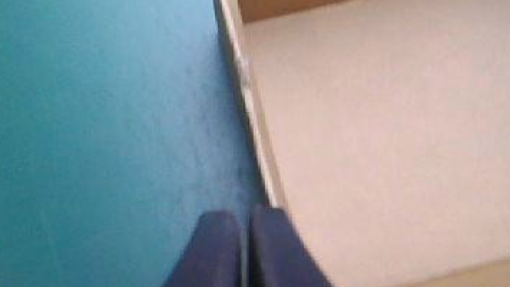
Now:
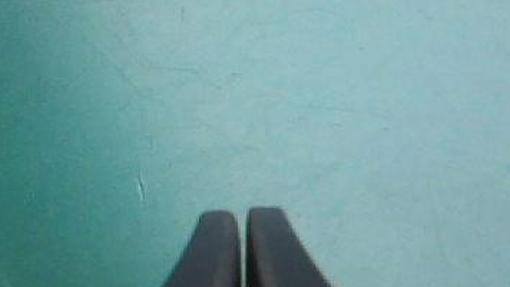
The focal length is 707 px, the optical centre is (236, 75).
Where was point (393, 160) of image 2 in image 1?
out of view
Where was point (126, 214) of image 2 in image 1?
out of view
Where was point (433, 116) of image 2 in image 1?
out of view
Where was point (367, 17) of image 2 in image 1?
out of view
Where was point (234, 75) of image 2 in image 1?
out of view
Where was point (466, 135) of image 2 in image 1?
out of view
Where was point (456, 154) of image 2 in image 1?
out of view
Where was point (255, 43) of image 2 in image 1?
out of view
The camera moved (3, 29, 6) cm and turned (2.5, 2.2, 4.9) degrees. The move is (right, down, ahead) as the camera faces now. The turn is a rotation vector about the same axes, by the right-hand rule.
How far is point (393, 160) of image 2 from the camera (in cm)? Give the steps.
Match in image 1: out of view, so can't triangulate
Depth by eye ≈ 25.6 cm
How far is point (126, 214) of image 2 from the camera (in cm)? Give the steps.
Match in image 1: out of view, so can't triangulate
Depth by eye ≈ 24.9 cm
